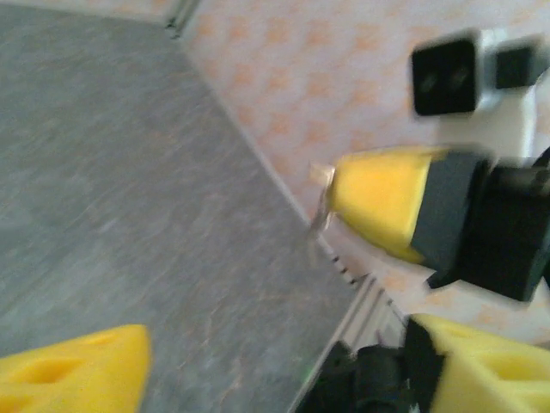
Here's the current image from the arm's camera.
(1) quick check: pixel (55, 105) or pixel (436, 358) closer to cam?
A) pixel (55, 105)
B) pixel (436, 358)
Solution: B
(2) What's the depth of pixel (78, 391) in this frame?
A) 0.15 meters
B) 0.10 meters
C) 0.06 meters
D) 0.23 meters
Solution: C
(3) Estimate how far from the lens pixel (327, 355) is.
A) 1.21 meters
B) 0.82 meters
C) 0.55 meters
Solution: C
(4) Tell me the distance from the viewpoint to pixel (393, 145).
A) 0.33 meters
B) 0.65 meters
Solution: B
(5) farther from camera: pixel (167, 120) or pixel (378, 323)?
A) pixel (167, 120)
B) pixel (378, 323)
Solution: B
